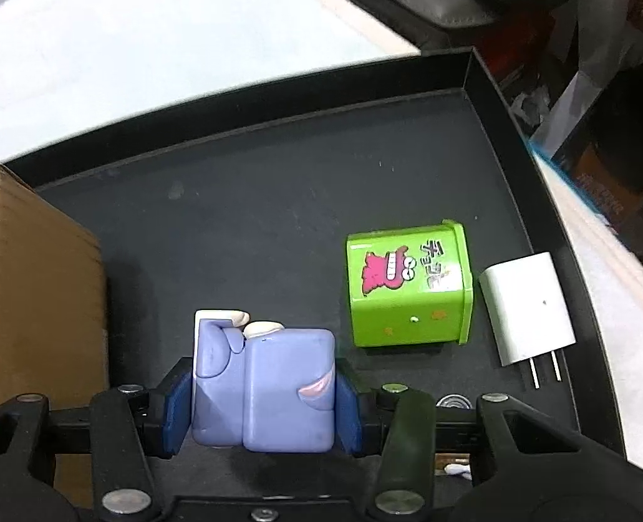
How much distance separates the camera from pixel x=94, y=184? 24.7 cm
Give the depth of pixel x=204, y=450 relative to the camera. 19.1 cm
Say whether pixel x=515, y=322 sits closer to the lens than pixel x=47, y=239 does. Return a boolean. false
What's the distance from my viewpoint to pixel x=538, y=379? 19.3 cm
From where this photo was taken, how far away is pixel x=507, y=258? 21.6 cm
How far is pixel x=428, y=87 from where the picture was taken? 25.0 cm
